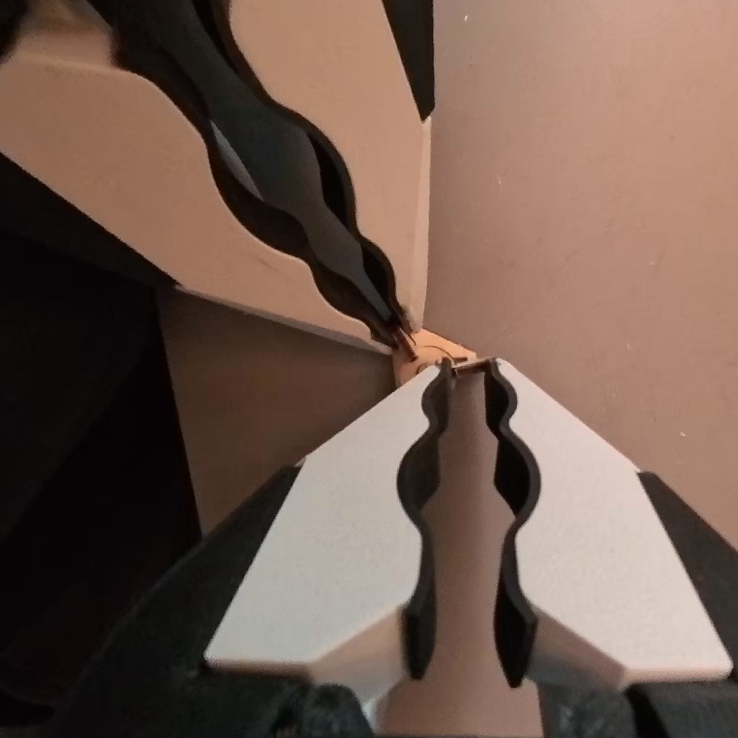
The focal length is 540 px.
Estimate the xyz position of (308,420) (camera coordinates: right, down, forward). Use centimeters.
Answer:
(-1.7, 1.8, 18.2)

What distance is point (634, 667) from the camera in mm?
56

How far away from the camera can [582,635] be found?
0.060 metres

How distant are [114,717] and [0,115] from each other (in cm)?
8.3

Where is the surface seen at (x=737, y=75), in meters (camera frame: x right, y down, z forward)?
(0.103, -0.081, 0.138)

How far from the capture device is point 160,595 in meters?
0.076

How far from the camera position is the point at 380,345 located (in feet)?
0.500

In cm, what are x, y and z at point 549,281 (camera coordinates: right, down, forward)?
(5.7, -2.6, 15.9)

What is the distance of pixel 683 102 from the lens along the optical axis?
5.59 inches

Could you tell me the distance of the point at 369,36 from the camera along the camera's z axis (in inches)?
3.85

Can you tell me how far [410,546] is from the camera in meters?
0.077

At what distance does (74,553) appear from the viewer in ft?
0.723

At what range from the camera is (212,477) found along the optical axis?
0.629 feet
